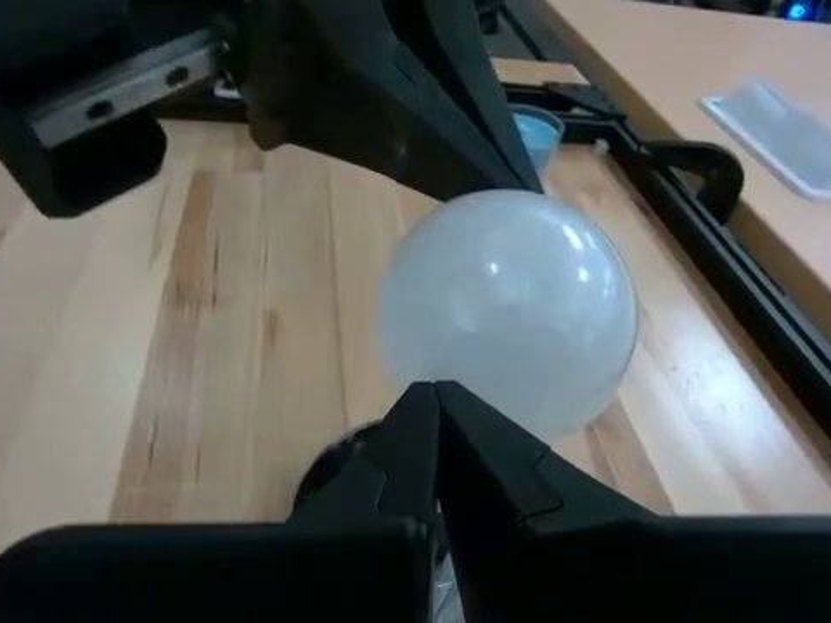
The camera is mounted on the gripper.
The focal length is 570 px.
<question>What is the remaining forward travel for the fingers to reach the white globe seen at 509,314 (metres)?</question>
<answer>Roughly 0.014 m.</answer>
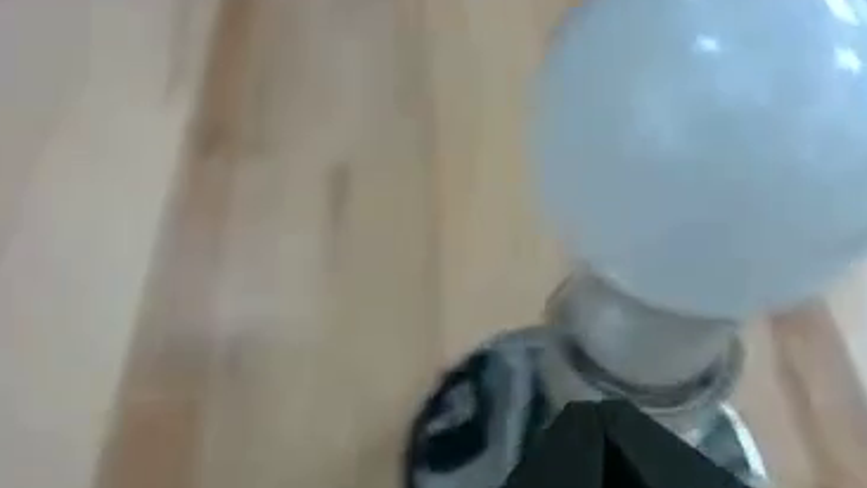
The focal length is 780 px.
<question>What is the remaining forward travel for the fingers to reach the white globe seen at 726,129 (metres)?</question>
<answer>Roughly 0.012 m.</answer>
